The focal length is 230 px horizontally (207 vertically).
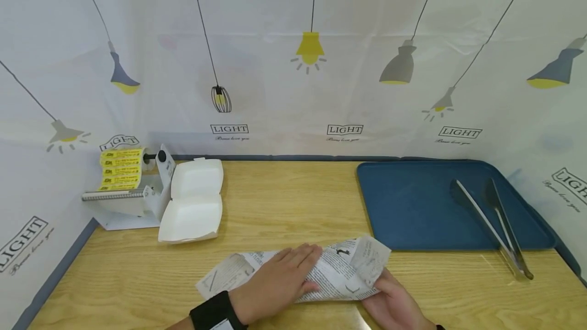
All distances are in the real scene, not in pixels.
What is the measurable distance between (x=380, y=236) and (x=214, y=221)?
36.0 cm

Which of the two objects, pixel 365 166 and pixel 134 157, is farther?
pixel 365 166

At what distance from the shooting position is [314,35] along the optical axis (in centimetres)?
41.2

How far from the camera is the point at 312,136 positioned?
0.605 meters

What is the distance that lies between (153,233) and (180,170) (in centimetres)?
17.5

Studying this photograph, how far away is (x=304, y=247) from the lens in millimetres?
443

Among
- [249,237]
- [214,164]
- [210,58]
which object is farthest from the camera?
[214,164]

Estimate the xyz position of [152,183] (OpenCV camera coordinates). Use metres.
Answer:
(-0.374, 0.052, 0.611)

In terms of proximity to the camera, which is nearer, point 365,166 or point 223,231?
point 223,231

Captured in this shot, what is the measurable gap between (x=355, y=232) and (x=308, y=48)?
429 millimetres

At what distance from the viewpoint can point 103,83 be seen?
18.37 inches

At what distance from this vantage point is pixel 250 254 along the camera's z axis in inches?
17.26

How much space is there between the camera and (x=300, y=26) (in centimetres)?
40.0

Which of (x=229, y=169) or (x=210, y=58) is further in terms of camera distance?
(x=229, y=169)

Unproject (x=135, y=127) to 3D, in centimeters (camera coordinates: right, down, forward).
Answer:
(-37.3, -10.0, 54.4)

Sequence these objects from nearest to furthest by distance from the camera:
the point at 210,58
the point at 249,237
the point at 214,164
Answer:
1. the point at 210,58
2. the point at 249,237
3. the point at 214,164

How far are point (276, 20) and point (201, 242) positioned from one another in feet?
1.650

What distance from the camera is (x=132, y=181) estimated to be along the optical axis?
0.494 m

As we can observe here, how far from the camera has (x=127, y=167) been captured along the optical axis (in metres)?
0.504

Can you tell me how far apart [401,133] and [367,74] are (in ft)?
0.682

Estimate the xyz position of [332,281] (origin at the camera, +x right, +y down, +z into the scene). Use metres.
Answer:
(0.066, 0.215, 0.384)

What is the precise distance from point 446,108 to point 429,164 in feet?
0.603

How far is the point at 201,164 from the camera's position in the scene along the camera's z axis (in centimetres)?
60.4
